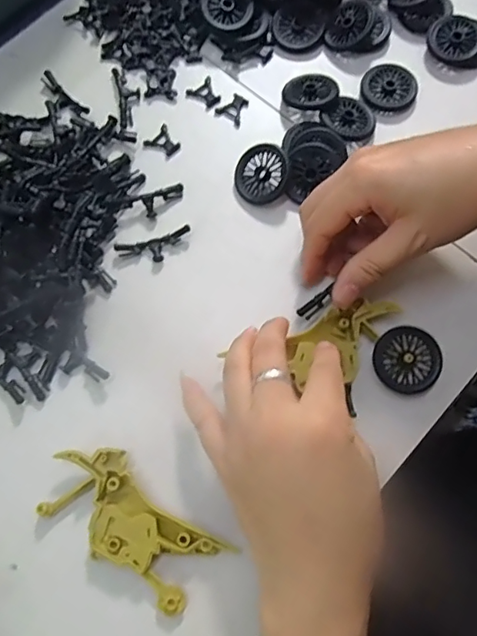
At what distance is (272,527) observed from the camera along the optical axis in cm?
21.8

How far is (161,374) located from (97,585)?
0.117m

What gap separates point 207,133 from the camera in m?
0.348

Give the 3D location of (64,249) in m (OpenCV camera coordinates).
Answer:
(-0.105, -0.041, 0.304)

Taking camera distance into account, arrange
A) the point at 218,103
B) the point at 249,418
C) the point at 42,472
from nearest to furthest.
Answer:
the point at 249,418, the point at 42,472, the point at 218,103

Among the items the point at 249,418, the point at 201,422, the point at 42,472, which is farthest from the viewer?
the point at 42,472

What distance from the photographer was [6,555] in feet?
0.899

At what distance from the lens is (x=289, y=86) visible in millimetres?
349

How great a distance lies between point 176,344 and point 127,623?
15.1cm

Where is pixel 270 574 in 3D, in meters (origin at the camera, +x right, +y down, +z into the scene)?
(0.014, 0.112, 0.221)

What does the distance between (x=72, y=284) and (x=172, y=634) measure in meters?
0.200

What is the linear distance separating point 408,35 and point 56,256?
0.970 ft

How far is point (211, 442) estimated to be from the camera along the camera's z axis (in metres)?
0.251

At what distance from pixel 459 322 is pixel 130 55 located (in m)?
0.293

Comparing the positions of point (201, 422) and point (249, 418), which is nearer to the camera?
point (249, 418)

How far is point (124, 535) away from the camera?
10.43 inches

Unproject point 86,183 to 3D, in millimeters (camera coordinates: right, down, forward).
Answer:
(-99, -88, 330)

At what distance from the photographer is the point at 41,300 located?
11.52 inches

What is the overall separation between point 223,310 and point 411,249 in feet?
0.386

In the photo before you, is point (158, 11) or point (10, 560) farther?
point (158, 11)

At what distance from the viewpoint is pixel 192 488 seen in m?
0.276

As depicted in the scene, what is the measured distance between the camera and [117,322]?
1.015ft
